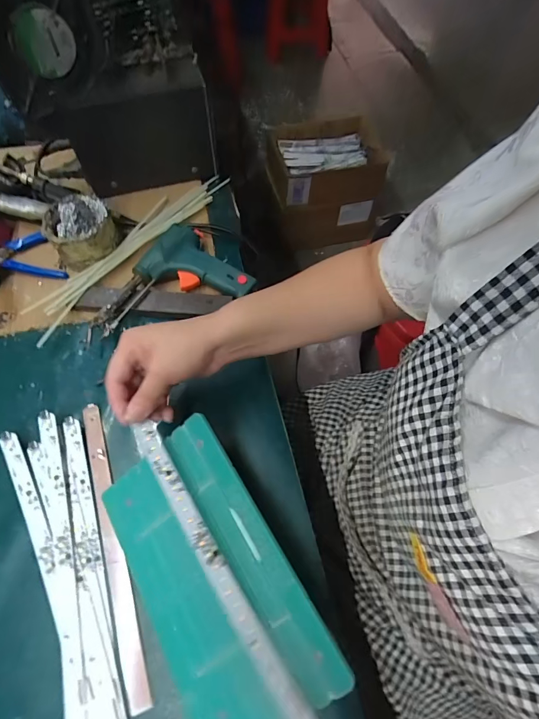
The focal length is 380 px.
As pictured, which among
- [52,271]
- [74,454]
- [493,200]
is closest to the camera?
[493,200]

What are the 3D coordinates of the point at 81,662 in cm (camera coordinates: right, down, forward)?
(-16.5, 26.6, 33.5)

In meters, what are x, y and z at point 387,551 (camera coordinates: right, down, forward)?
(0.113, 0.183, 0.365)

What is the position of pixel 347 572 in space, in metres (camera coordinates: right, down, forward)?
(0.095, 0.260, 0.467)

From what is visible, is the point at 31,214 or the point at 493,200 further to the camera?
the point at 31,214

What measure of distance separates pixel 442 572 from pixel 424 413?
112 mm

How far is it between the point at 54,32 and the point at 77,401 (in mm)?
388

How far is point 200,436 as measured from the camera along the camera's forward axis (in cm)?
35.6

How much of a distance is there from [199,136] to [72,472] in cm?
46.0

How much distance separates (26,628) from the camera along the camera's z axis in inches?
13.94

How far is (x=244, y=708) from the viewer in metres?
0.30

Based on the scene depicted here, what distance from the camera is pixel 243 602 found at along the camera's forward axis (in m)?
0.29

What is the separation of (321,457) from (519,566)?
335mm

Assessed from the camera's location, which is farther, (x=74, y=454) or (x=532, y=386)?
(x=74, y=454)

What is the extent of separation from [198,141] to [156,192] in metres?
0.10

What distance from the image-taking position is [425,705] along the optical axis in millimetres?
401

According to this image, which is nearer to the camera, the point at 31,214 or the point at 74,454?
the point at 74,454

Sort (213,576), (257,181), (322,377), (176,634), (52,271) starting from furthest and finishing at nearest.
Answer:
1. (257,181)
2. (322,377)
3. (52,271)
4. (176,634)
5. (213,576)

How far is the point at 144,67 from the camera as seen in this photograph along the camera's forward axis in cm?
46.4

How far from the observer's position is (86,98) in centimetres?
45.2

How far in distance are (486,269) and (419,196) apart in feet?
5.60

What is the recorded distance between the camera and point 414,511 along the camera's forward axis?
28.7 centimetres

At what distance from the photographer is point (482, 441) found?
0.23 meters
